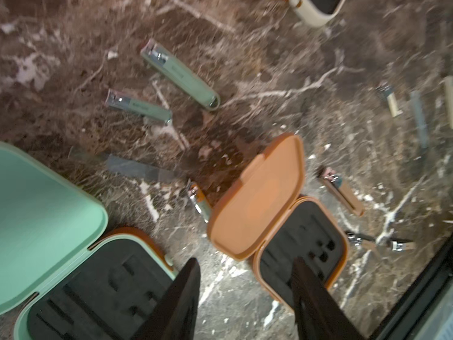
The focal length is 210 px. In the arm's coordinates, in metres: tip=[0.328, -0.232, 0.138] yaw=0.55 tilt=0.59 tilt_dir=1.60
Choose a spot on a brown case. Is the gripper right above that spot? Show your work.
Brown case: pixel (258, 196)
Spot straight below the gripper: (220, 228)
Gap right in the image ≈ 0.034 m
Gap up in the image ≈ 0.018 m
Image right, in the arm's axes = (cos(yaw), sin(yaw)) = (cos(0.55), sin(0.55)) = (0.853, 0.523)
Image up, in the arm's axes = (-sin(yaw), cos(yaw)) = (-0.523, 0.853)
Move = gap right × image right + gap up × image up = 0.034 × (0.853, 0.523) + 0.018 × (-0.523, 0.853) = (0.020, 0.033) m
New position = tip + move = (0.328, -0.232) + (0.020, 0.033) = (0.348, -0.199) m
Length of the move = √(0.020² + 0.033²) = 0.039 m
Lined up (within 0.02 m)? 0.039 ≥ 0.02, so no
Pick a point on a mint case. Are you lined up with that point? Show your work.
Mint case: pixel (21, 228)
Spot straight below the gripper: (220, 228)
Gap right in the image ≈ -0.129 m
Gap up in the image ≈ 0.005 m
Image right, in the arm's axes = (cos(yaw), sin(yaw)) = (cos(0.55), sin(0.55)) = (0.853, 0.523)
Image up, in the arm's axes = (-sin(yaw), cos(yaw)) = (-0.523, 0.853)
Move = gap right × image right + gap up × image up = -0.129 × (0.853, 0.523) + 0.005 × (-0.523, 0.853) = (-0.113, -0.063) m
New position = tip + move = (0.328, -0.232) + (-0.113, -0.063) = (0.215, -0.295) m
Length of the move = √((-0.113)² + (-0.063)²) = 0.129 m
Lined up (within 0.02 m)? 0.129 ≥ 0.02, so no
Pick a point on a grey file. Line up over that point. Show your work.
Grey file: pixel (419, 116)
Spot straight below the gripper: (220, 228)
Gap right in the image ≈ 0.349 m
Gap up in the image ≈ 0.111 m
Image right, in the arm's axes = (cos(yaw), sin(yaw)) = (cos(0.55), sin(0.55)) = (0.853, 0.523)
Image up, in the arm's axes = (-sin(yaw), cos(yaw)) = (-0.523, 0.853)
Move = gap right × image right + gap up × image up = 0.349 × (0.853, 0.523) + 0.111 × (-0.523, 0.853) = (0.240, 0.277) m
New position = tip + move = (0.328, -0.232) + (0.240, 0.277) = (0.568, 0.045) m
Length of the move = √(0.240² + 0.277²) = 0.367 m
Lined up already (within 0.02 m)? 0.367 ≥ 0.02, so no
